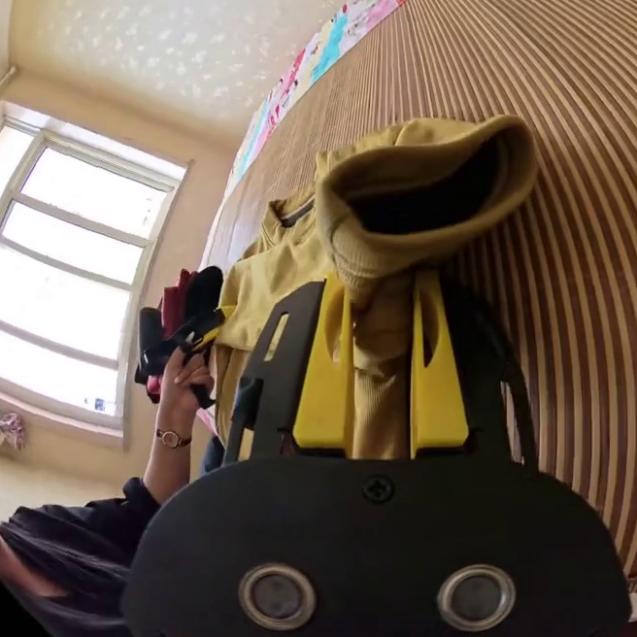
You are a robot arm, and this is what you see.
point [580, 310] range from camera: 10.5 cm
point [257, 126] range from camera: 137.4 cm
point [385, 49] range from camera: 36.8 cm
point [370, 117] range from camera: 34.4 cm
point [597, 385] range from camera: 9.1 cm
